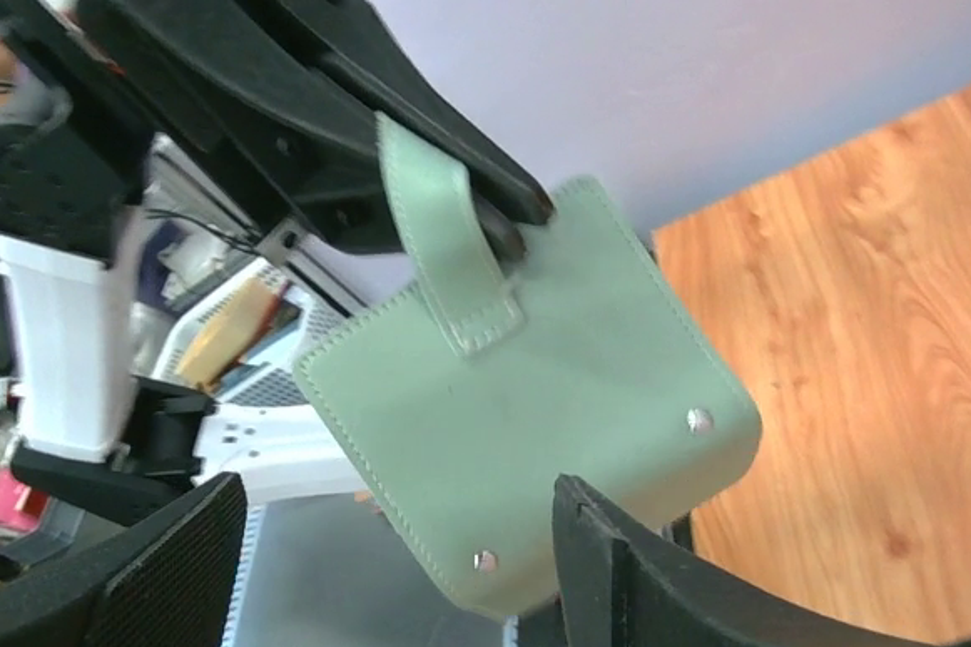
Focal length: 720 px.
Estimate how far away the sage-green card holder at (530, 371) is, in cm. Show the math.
True size: about 10.1 cm
Edge pixels: (344, 451), (639, 242)
Size in the image = sqrt((639 - 344)^2 + (451 - 242)^2) = 362 px
Distance from the camera = focal length * true size / size in the image = 720 * 10.1 / 362 = 20.1 cm
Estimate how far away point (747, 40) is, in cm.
55.5
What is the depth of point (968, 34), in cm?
53.0
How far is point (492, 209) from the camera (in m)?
0.19
